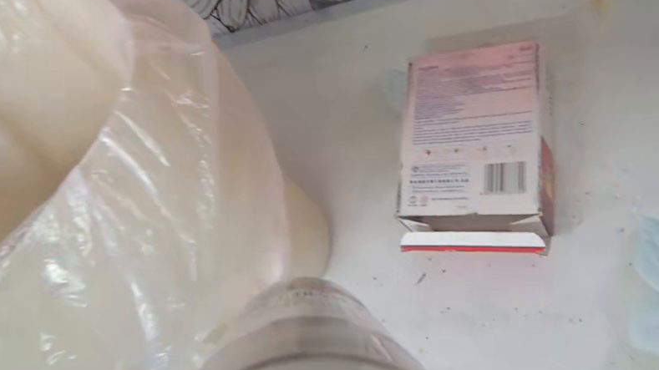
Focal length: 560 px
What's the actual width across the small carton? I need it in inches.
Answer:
4.1 inches
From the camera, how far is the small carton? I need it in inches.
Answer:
16.0 inches
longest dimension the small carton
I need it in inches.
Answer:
5.9 inches
